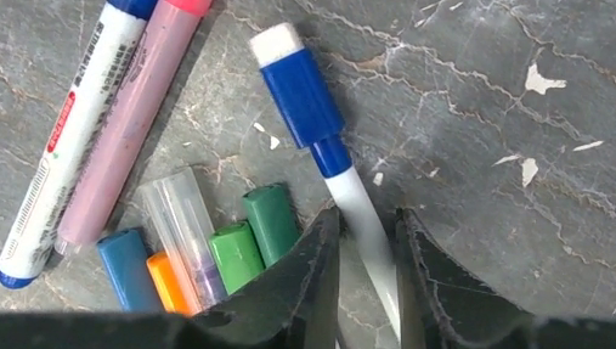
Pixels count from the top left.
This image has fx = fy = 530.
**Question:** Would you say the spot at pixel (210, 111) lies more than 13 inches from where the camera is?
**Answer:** No

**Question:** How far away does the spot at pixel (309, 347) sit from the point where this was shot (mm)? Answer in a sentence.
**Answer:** Measured from the camera, the spot at pixel (309, 347) is 70 millimetres away.

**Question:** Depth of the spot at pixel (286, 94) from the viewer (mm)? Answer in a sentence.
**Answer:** The spot at pixel (286, 94) is at a depth of 135 millimetres.

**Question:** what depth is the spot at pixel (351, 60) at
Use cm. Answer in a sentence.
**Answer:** The spot at pixel (351, 60) is at a depth of 14.2 centimetres.

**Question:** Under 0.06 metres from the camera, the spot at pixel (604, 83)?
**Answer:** No

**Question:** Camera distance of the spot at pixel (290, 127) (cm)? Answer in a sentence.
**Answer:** Looking through the camera, the spot at pixel (290, 127) is about 13.8 centimetres away.

